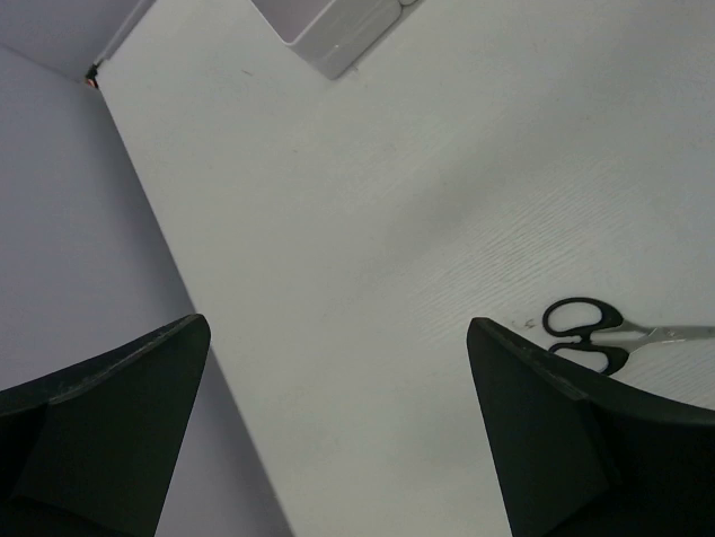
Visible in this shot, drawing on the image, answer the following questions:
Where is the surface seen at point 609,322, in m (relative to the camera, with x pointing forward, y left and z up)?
(0.312, -0.179, -0.038)

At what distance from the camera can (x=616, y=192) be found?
31.8 centimetres

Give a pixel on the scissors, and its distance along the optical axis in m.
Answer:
[586,332], 0.318 m

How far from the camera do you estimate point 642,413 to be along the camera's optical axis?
0.068m

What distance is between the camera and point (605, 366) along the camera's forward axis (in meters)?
0.312

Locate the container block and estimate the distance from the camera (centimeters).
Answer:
[336, 32], 37.3 centimeters

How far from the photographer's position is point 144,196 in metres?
0.588

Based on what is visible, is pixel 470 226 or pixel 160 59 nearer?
pixel 470 226

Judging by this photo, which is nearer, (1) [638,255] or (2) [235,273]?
(1) [638,255]

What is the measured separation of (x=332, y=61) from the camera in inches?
15.74

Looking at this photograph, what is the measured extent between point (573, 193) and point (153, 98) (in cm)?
50.9

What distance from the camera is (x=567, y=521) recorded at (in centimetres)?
8.2

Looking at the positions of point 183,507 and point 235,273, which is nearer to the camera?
point 183,507

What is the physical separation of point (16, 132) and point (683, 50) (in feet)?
2.057

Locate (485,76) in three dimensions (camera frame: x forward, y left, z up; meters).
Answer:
(0.369, -0.107, 0.160)

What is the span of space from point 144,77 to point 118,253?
247mm

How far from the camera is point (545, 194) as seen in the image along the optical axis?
0.340 metres

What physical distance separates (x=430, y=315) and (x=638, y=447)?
0.315 metres

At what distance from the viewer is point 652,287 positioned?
11.95 inches
